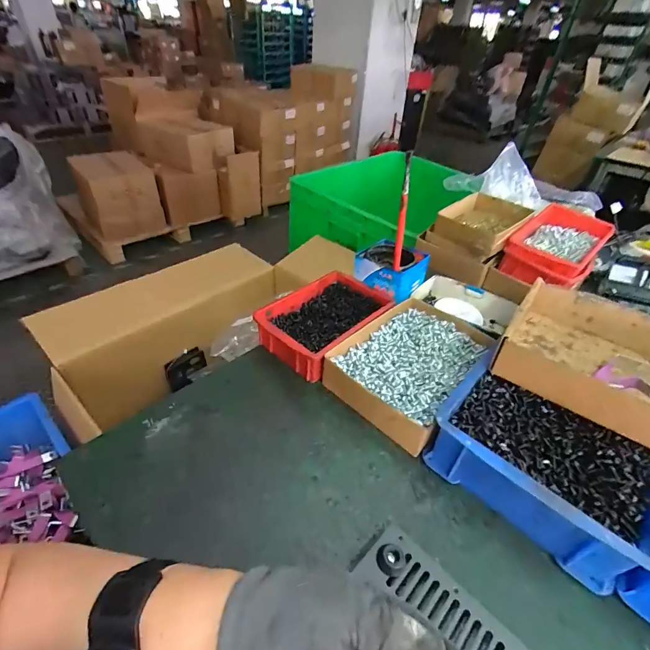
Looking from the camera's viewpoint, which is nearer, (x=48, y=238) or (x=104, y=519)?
(x=104, y=519)

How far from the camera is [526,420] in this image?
415 mm

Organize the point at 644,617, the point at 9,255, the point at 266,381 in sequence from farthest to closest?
the point at 9,255, the point at 266,381, the point at 644,617

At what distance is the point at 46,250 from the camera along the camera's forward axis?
211.2cm

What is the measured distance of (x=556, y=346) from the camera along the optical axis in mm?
487

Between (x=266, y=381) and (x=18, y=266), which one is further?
(x=18, y=266)

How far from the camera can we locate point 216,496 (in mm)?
383

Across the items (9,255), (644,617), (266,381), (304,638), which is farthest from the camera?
(9,255)

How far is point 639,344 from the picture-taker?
1.578 ft

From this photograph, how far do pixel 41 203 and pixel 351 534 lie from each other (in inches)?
98.99

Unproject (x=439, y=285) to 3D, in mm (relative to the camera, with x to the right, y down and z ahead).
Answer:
(216, -74, 684)

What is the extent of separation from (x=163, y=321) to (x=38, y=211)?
71.93 inches

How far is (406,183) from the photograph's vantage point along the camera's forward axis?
0.493 m

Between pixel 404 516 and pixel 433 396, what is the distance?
0.143 meters

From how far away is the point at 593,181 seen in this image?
2.086 metres

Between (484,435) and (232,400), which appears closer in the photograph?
(484,435)

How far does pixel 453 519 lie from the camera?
38.0cm

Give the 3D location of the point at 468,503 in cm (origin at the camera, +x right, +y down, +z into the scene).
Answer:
(15.6, 19.3, 39.4)

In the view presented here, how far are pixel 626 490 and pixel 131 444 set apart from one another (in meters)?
0.522

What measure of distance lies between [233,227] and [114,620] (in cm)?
263.1

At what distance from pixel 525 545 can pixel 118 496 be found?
1.365 feet

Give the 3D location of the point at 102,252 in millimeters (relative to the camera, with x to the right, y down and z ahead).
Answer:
(-1410, -458, 2300)

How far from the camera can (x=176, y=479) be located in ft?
1.287
